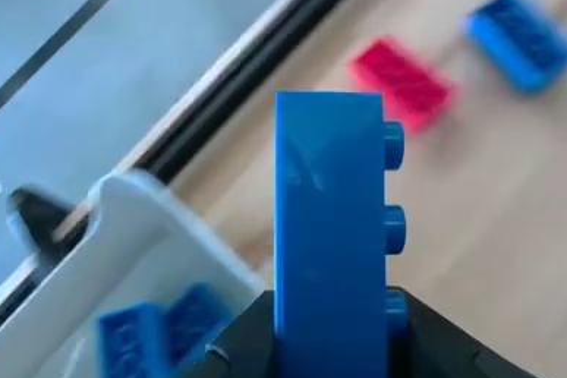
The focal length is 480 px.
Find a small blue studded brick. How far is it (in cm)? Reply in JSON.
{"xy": [132, 339], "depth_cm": 27.3}
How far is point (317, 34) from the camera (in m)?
0.353
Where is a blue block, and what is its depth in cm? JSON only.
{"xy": [516, 34], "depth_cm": 29.5}
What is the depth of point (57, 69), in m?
1.603
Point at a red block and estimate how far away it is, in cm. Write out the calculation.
Pixel: (386, 71)
Opposite edges: (369, 47), (438, 116)
Apparent size = sqrt((438 - 369)^2 + (116 - 47)^2) = 98 px
True size: about 6.6 cm
Distance = focal length * true size / apparent size = 480 * 6.6 / 98 = 32.3 cm
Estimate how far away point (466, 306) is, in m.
0.271
